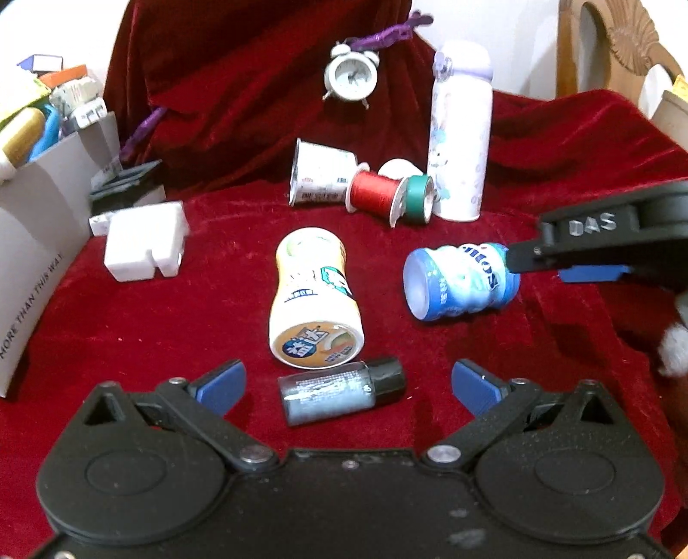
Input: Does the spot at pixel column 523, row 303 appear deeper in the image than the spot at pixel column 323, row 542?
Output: yes
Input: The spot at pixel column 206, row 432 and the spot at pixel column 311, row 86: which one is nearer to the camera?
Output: spot at pixel column 206, row 432
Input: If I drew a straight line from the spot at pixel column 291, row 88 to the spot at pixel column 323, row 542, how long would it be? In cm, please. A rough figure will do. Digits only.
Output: 34
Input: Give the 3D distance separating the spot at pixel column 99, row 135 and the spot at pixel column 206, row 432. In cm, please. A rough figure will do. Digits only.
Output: 38
